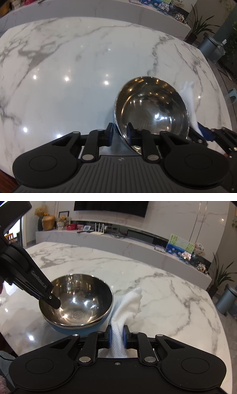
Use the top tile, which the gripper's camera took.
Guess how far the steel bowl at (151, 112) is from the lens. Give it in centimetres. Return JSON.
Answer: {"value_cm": 17.9}
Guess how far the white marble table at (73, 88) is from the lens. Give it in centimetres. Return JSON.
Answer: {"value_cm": 21.1}
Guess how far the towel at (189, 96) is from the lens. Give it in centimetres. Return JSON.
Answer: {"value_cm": 16.7}
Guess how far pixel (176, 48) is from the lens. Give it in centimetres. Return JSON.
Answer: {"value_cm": 39.8}
